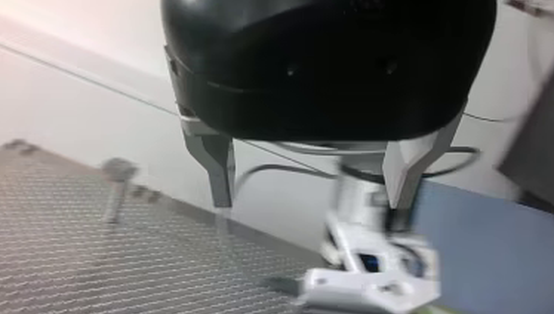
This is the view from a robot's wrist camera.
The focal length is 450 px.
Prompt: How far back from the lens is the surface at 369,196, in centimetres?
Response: 36.3 cm

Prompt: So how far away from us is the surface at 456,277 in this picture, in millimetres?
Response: 1041 mm

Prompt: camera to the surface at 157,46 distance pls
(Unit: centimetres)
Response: 127.9 cm

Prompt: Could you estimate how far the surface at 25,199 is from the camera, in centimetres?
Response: 69.8 cm

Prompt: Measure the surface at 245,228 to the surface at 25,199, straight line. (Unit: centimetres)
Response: 38.3 cm

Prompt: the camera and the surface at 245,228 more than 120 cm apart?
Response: No

